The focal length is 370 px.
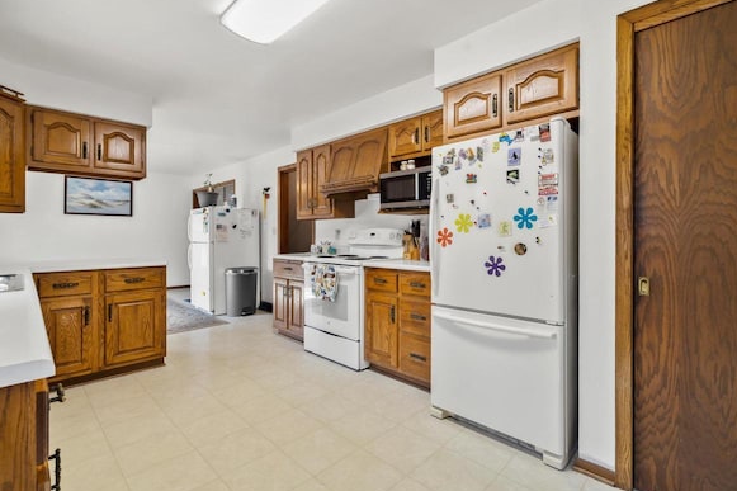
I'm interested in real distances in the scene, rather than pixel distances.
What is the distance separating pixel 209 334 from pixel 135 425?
2031 mm

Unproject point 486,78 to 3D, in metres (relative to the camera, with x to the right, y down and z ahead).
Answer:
(0.73, -1.03, 2.28)

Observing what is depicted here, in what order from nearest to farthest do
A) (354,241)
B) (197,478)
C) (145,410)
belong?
1. (197,478)
2. (145,410)
3. (354,241)

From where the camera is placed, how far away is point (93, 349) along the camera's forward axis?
2.87 metres

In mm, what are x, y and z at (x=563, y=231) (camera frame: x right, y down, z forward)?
(930, -67, 1759)

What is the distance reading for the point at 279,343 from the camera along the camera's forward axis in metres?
3.90

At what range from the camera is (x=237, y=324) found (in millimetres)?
4719

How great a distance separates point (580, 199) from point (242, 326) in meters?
3.98

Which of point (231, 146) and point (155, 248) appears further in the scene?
point (155, 248)

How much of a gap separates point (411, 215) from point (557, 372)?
6.19ft

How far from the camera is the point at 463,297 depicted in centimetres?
210

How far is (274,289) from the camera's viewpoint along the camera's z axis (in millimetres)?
4202

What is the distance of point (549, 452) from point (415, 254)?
1.80 metres

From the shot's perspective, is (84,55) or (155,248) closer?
(84,55)

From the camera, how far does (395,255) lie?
351 centimetres

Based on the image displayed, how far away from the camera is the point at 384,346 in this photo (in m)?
2.90

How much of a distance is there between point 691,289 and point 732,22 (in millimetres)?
1041

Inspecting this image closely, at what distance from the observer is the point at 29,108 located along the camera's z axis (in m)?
2.87

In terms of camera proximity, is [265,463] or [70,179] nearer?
[265,463]

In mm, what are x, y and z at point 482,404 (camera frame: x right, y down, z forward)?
(628, 870, 2050)

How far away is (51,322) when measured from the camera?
269 centimetres

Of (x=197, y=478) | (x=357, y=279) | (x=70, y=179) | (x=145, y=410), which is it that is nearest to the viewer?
(x=197, y=478)

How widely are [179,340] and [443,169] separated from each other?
10.9 ft
